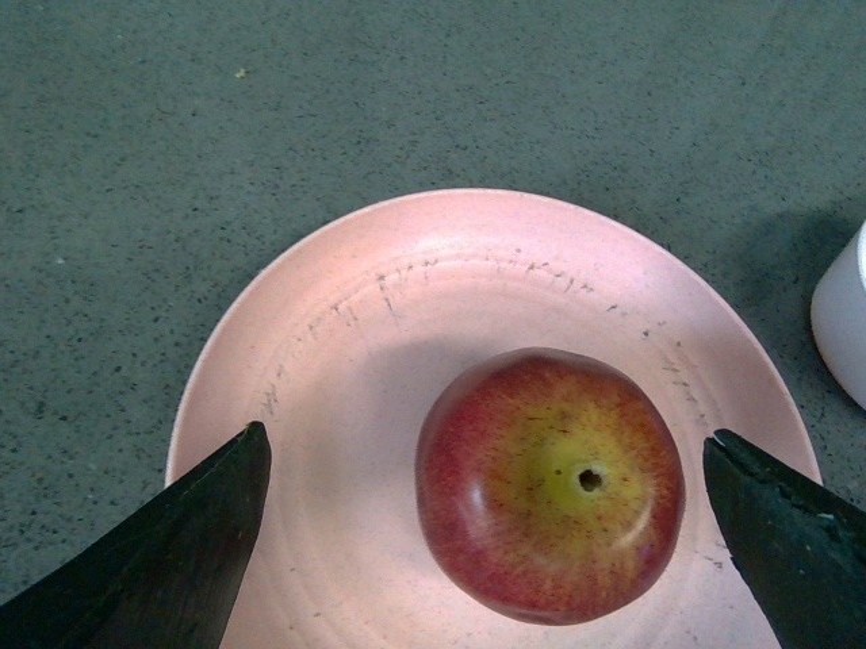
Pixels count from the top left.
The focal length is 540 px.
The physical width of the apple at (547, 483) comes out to 7.1 centimetres.
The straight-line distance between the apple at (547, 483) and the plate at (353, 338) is 11.4 centimetres.
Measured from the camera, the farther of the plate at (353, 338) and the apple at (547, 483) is the plate.
